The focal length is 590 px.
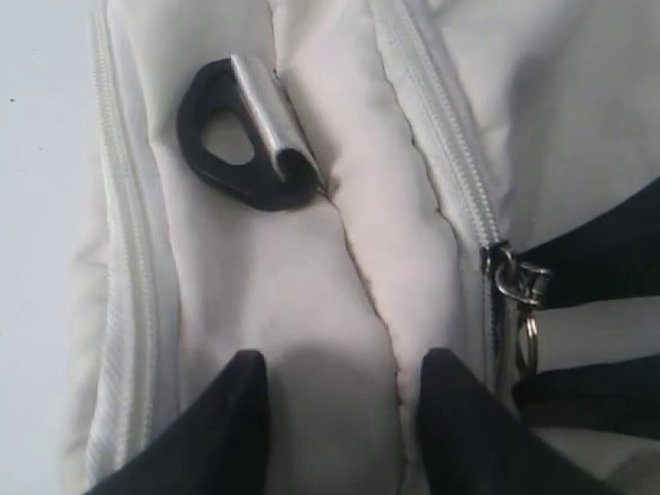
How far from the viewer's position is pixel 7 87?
332 mm

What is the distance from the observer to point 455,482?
0.092 meters

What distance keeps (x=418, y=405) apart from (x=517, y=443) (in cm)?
3.2

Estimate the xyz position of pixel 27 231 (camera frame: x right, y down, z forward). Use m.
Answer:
(-0.144, -0.008, 0.284)

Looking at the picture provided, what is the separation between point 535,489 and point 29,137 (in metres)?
0.317

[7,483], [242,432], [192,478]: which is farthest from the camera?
[7,483]

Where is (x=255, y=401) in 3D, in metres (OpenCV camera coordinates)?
(-0.013, 0.027, 0.104)

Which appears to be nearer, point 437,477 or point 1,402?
point 437,477

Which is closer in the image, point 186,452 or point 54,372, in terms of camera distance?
point 186,452

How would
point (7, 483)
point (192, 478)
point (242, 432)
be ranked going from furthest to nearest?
point (7, 483) > point (242, 432) > point (192, 478)

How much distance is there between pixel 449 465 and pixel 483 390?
0.013m

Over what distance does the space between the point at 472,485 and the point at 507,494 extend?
0.040 ft

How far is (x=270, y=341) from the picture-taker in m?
0.118

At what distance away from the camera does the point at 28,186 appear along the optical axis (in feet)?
0.980

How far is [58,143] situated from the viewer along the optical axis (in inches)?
12.46

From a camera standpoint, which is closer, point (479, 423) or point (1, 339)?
point (479, 423)

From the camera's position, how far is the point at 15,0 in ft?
1.219

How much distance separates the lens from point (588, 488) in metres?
0.071

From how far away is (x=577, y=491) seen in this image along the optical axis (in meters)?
0.070

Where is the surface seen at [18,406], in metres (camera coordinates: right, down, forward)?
(-0.124, 0.063, 0.241)

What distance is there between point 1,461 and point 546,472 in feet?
0.728

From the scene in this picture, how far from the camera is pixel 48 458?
0.232m
